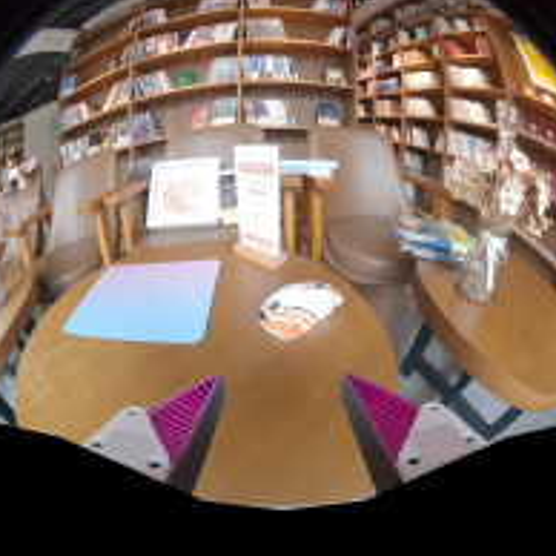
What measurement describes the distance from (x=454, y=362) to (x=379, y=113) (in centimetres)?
335.9

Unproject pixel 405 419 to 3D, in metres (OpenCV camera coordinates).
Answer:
(0.056, 0.063, 0.087)

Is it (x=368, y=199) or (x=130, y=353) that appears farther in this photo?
(x=368, y=199)

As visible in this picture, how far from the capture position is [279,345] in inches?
11.77

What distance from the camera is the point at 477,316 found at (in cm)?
32.2

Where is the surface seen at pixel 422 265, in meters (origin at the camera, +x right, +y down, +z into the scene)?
(0.304, -0.029, 0.466)

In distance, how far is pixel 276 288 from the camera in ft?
1.308

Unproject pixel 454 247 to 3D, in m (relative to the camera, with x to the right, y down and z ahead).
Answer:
(0.401, -0.071, 0.466)

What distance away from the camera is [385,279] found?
0.695 m

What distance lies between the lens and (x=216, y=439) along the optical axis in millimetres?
194

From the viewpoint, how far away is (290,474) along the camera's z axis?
16.7 cm

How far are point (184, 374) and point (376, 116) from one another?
12.423ft

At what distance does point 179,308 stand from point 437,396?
2.810 feet

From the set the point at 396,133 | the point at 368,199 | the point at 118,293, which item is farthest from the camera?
the point at 396,133

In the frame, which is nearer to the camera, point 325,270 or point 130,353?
point 130,353

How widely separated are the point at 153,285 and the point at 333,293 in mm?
300

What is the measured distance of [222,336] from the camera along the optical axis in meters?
0.308

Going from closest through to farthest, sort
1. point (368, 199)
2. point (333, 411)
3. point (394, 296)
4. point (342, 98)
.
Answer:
point (333, 411) → point (368, 199) → point (394, 296) → point (342, 98)

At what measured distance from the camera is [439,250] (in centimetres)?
47.7

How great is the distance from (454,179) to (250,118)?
165.1 centimetres

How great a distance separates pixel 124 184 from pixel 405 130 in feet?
9.560

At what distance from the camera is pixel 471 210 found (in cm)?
173.8

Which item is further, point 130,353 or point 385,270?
point 385,270
